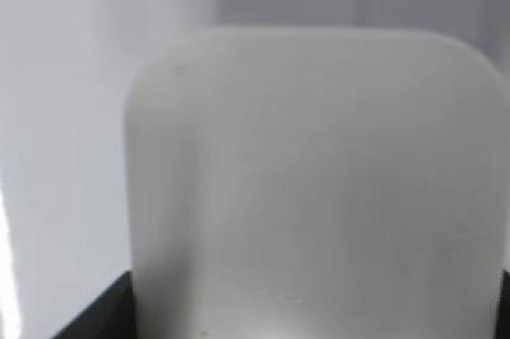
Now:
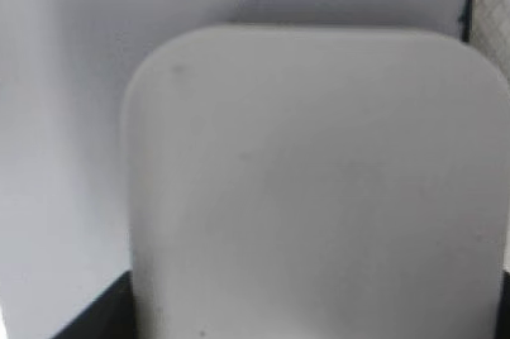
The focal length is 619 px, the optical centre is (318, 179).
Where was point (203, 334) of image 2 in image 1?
moved
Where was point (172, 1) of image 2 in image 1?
out of view
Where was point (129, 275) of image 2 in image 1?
on the gripper
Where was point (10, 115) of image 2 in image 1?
out of view
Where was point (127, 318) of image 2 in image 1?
on the gripper
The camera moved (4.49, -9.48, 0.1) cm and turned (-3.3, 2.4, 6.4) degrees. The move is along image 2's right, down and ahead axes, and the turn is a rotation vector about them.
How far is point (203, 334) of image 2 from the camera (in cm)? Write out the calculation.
Match in image 1: it moved, so can't triangulate
Depth ≈ 10.7 cm
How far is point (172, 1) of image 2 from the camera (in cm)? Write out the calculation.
Match in image 1: out of view, so can't triangulate
Depth ≈ 12.5 cm
